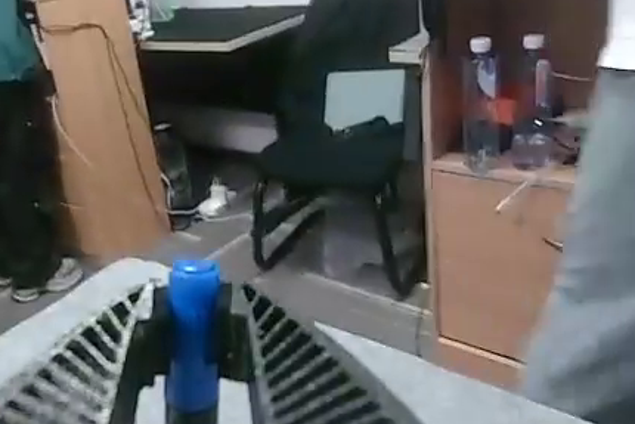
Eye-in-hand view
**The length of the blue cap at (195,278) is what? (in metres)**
0.029

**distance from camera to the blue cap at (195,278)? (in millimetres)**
125

